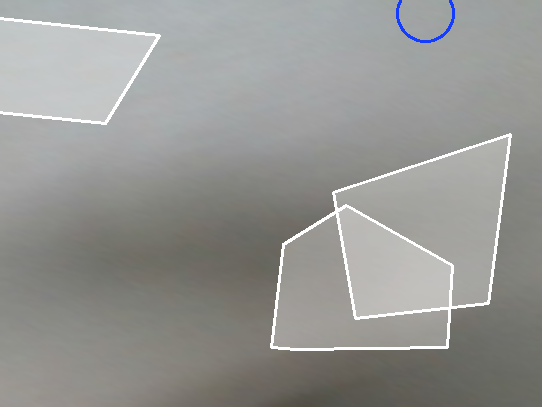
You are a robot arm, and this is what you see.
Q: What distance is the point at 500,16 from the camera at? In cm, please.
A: 18.6
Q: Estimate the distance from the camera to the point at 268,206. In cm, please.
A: 18.4
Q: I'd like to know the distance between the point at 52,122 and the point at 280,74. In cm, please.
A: 5.6
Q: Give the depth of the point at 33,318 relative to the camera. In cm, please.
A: 18.0
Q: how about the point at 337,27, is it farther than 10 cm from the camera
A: yes
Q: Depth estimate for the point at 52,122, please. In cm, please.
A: 17.6
